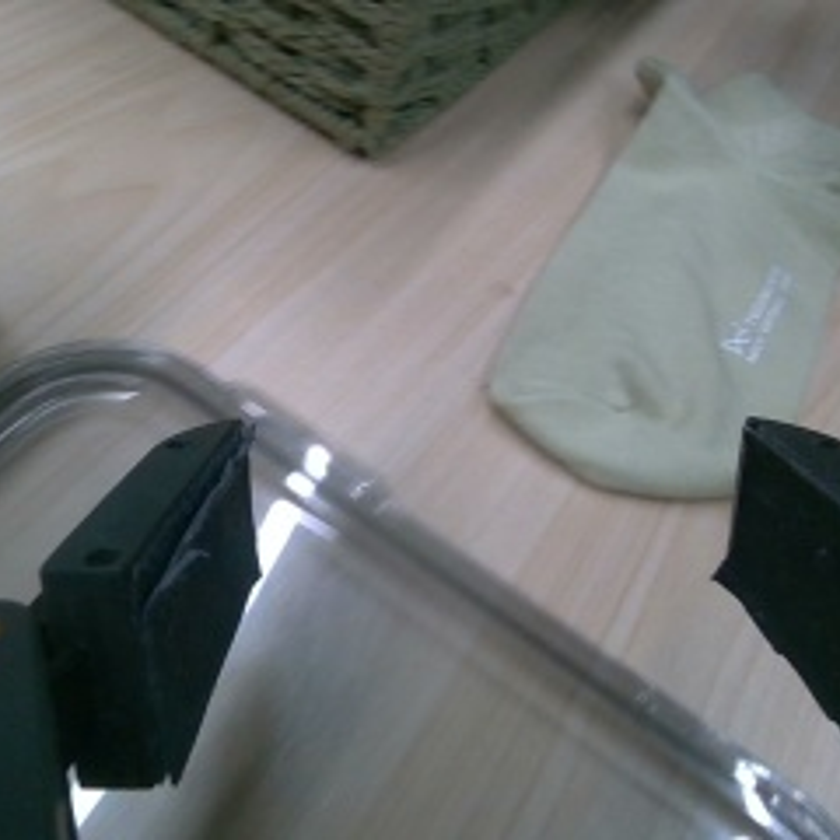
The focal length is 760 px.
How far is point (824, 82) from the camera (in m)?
0.287
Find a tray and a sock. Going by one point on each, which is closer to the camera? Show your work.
Tray: at (463, 579), depth ≈ 15.4 cm
Sock: at (684, 313), depth ≈ 20.7 cm
Comparison: 15.4 < 20.7
Closer to the camera: tray
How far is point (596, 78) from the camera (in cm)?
25.7
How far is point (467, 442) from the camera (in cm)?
17.3
